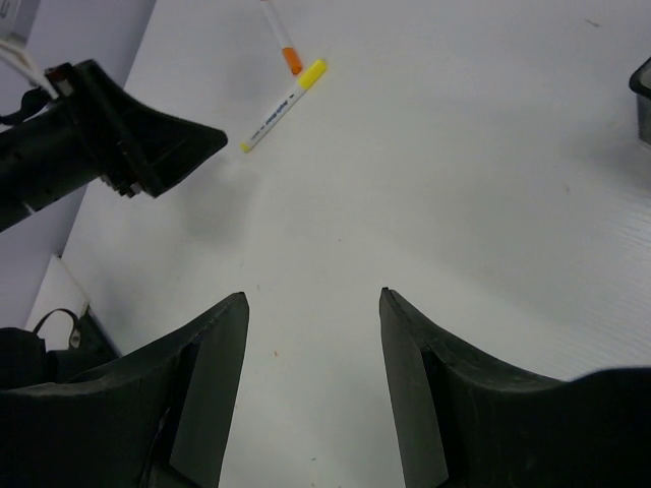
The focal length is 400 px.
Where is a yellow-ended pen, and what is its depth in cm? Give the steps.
Position in the image: (312, 73)
Edge pixels: (241, 148), (324, 61)
Apparent size = sqrt((324 - 241)^2 + (148 - 61)^2) = 120 px
Physical size ≈ 12.1 cm
Depth = focal length * physical size / apparent size = 400 * 12.1 / 120 = 40.3 cm
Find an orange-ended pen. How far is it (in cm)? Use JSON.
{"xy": [281, 35], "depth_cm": 41.6}
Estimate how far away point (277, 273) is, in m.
0.37
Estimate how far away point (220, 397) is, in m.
0.11
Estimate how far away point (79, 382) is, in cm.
7.0
